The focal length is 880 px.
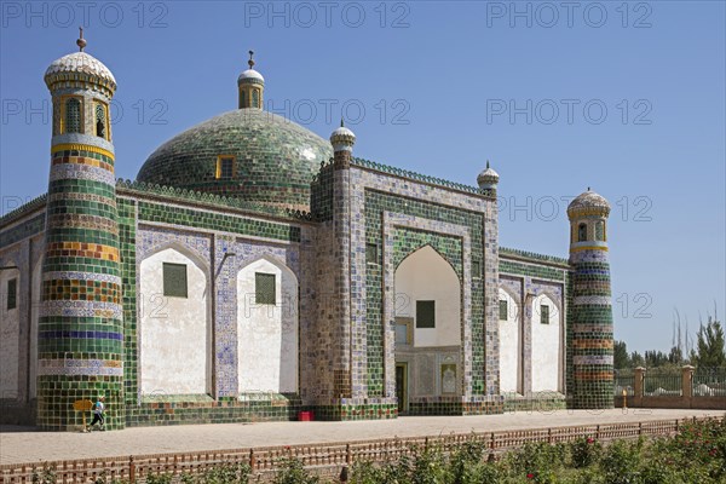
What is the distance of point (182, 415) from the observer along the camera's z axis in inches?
822

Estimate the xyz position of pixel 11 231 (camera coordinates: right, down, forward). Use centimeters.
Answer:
(-898, -26, 2250)

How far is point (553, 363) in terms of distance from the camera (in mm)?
32938

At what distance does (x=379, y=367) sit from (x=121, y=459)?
1444 centimetres

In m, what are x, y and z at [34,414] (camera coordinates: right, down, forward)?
(-7.64, 4.01, 20.48)

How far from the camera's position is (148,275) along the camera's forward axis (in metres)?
20.8

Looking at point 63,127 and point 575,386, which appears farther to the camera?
point 575,386

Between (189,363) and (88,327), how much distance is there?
3.58m

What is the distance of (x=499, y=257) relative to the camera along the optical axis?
100 ft

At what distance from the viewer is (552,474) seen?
10.6m

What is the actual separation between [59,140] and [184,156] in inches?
344

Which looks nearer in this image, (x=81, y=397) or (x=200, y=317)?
(x=81, y=397)

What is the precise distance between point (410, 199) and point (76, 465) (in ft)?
56.4

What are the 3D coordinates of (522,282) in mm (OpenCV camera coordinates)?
(5745, 1464, 31812)

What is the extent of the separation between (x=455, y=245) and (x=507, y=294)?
479 centimetres

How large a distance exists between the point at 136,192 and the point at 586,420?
13.5m

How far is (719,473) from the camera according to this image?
12.3m

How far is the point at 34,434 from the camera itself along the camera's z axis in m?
17.4

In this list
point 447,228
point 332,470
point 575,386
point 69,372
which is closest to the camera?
point 332,470

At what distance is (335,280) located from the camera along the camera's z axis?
23828 mm

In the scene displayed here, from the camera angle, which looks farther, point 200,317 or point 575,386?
point 575,386

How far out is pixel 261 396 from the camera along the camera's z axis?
22766mm

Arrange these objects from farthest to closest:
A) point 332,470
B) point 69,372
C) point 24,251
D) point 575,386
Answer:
1. point 575,386
2. point 24,251
3. point 69,372
4. point 332,470
